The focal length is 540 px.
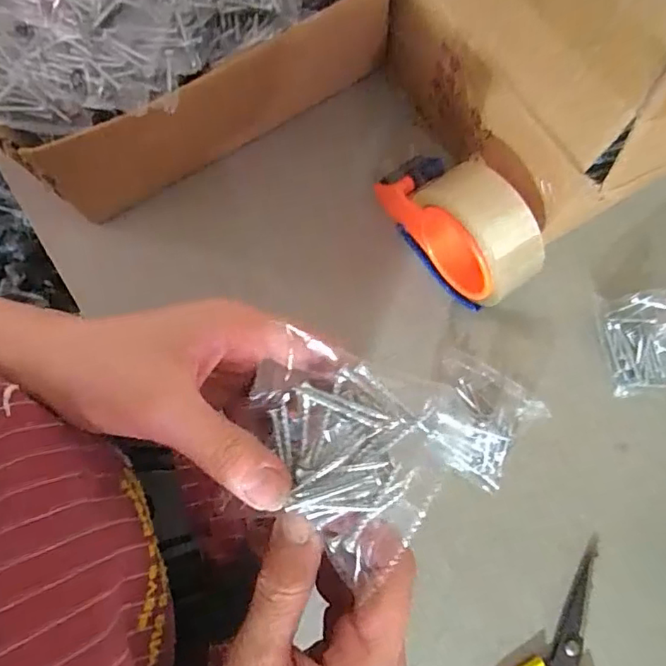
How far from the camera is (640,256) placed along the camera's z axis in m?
0.466

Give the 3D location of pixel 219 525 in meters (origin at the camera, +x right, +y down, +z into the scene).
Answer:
(-0.066, 0.111, 0.312)

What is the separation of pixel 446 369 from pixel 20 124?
13.80 inches

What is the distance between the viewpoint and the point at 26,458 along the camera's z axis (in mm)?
196

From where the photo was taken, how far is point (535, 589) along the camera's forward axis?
409 millimetres

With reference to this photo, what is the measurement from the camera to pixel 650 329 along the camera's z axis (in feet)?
1.434

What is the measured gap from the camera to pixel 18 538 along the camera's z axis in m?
0.178

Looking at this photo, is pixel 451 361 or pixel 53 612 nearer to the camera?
pixel 53 612

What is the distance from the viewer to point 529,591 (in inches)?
16.08

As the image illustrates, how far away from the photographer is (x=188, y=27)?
0.377 metres

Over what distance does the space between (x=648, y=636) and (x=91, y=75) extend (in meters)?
0.566

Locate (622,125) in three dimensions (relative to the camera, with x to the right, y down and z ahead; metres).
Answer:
(0.164, -0.117, 0.307)

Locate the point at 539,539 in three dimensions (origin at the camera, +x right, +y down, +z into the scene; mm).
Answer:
(159, 159, 418)

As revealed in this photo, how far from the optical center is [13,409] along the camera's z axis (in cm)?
20.4

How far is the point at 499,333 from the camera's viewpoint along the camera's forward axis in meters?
0.453

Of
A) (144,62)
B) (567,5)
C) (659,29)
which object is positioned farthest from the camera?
(144,62)

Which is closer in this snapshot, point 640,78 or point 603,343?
point 640,78

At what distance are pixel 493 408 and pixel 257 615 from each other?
0.869ft

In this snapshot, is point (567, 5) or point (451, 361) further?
point (451, 361)

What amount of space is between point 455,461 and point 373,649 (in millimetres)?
242

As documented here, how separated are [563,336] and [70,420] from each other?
0.378 m

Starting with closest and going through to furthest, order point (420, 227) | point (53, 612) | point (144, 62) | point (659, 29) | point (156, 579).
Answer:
point (53, 612), point (156, 579), point (659, 29), point (144, 62), point (420, 227)

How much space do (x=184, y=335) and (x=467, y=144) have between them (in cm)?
31.1
